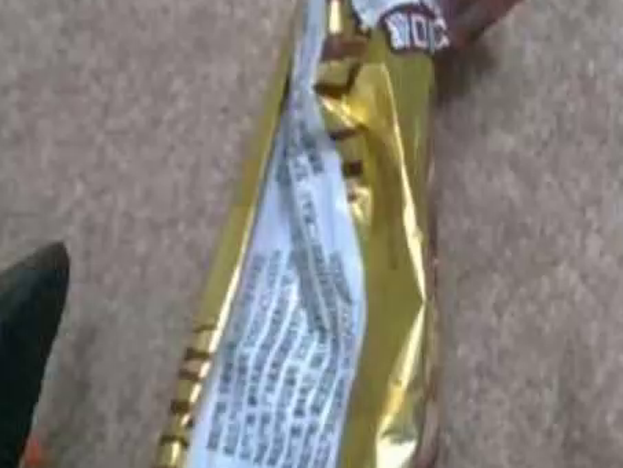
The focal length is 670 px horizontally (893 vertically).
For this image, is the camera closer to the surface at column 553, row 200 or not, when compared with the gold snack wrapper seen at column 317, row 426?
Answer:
No.
